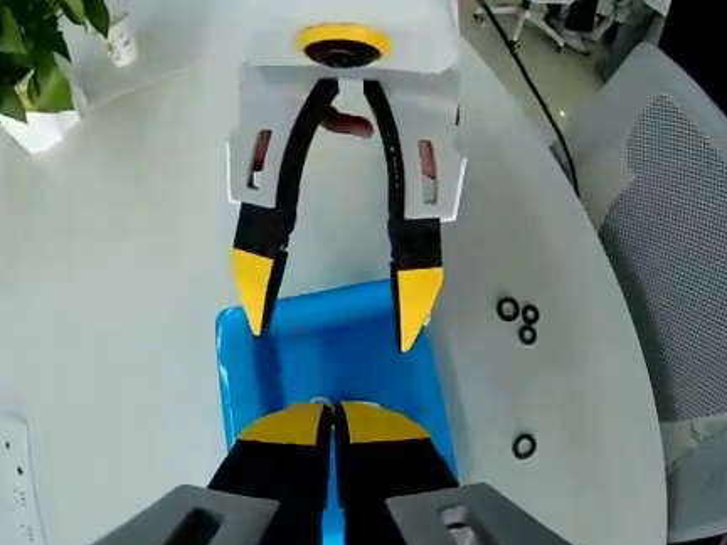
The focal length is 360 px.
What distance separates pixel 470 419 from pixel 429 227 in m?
0.15

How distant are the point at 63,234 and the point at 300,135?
33.5 centimetres

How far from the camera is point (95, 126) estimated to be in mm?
354

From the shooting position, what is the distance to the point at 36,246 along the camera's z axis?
280mm

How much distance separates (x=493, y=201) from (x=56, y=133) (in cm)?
57.5

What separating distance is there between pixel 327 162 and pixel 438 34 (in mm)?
237

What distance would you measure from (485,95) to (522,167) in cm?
10.7

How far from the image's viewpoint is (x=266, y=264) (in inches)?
6.16

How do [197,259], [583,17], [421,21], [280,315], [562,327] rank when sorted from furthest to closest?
1. [583,17]
2. [197,259]
3. [562,327]
4. [280,315]
5. [421,21]

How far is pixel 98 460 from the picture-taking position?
0.20 m

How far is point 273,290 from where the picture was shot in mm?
165

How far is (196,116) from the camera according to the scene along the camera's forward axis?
13.53 inches

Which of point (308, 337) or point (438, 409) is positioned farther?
point (308, 337)

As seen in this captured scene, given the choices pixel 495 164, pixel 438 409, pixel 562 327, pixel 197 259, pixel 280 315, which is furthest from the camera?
pixel 495 164

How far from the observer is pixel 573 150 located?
30.4 centimetres

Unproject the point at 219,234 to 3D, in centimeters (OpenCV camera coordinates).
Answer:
(-12.2, -3.1, 28.2)

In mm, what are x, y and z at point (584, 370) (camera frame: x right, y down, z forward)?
(174, 80, 232)

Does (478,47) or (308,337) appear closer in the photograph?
(308,337)

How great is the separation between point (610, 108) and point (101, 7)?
615mm

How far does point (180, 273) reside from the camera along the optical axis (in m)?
0.27

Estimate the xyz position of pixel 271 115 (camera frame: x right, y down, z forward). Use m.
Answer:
(-0.039, -0.067, 0.137)

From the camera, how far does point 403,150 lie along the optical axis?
141mm

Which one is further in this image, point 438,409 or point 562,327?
point 562,327
